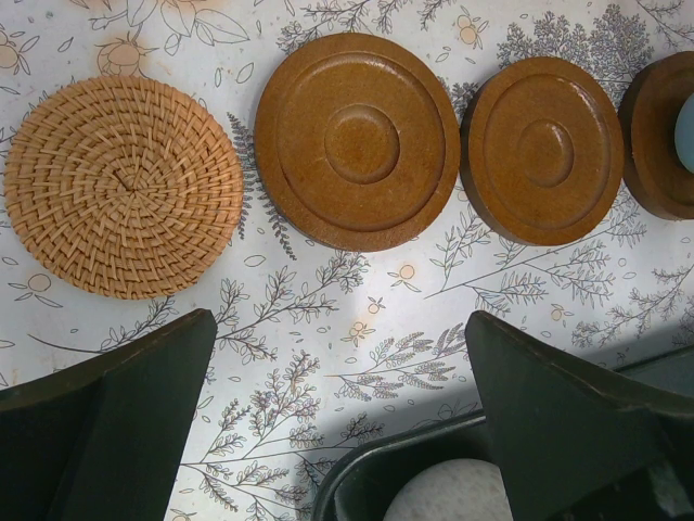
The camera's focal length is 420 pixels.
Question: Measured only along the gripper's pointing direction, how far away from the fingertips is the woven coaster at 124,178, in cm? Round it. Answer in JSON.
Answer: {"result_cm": 7}

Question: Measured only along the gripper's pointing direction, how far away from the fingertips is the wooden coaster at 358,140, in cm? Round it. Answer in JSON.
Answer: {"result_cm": 11}

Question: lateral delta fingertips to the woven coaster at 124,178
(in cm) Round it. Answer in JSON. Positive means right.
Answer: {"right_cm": -10}

